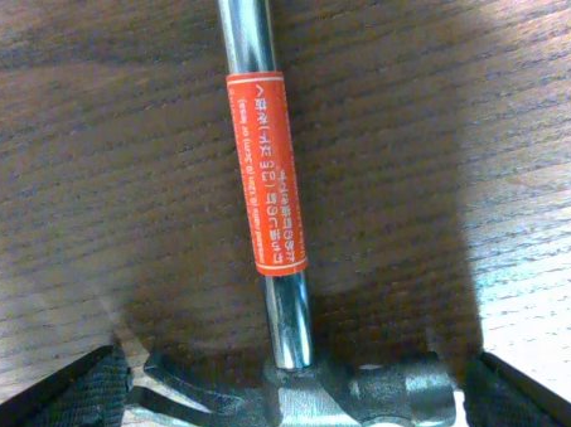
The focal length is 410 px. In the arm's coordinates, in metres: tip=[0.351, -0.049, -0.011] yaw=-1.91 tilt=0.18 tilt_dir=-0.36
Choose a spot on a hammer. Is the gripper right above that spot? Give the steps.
Hammer: pixel (276, 189)
Going straight down, the gripper lands at: (293, 372)
Gap right in the picture ≈ -0.003 m
Gap up in the picture ≈ 0.045 m
Picture right, in the arm's axes = (cos(yaw), sin(yaw)) = (cos(-1.91), sin(-1.91)) = (-0.333, -0.943)
Picture up, in the arm's axes = (-sin(yaw), cos(yaw)) = (0.943, -0.333)
Move = gap right × picture right + gap up × picture up = -0.003 × (-0.333, -0.943) + 0.045 × (0.943, -0.333) = (0.043, -0.012) m
Goal = tip + move = (0.351, -0.049) + (0.043, -0.012) = (0.394, -0.061) m
Length of the move = √(0.043² + (-0.012)²) = 0.045 m
Lined up (within 0.02 m)? 0.045 ≥ 0.02, so no
